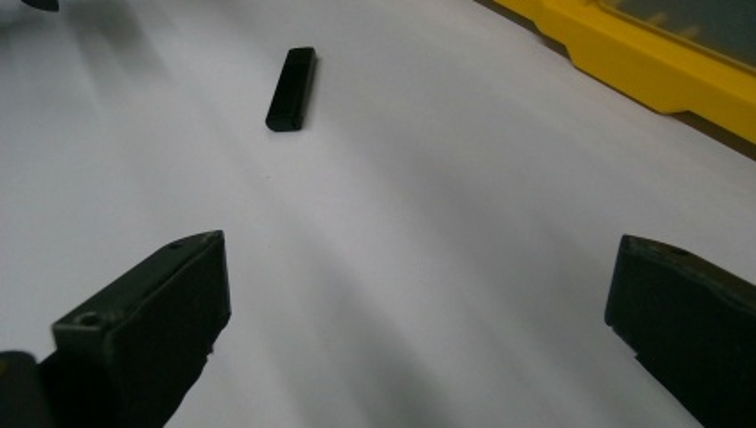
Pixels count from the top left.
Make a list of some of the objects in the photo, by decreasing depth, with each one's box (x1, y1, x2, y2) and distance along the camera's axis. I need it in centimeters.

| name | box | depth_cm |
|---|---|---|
| black rectangular block | [266, 48, 316, 132] | 20.0 |
| yellow plastic case | [494, 0, 756, 143] | 16.9 |

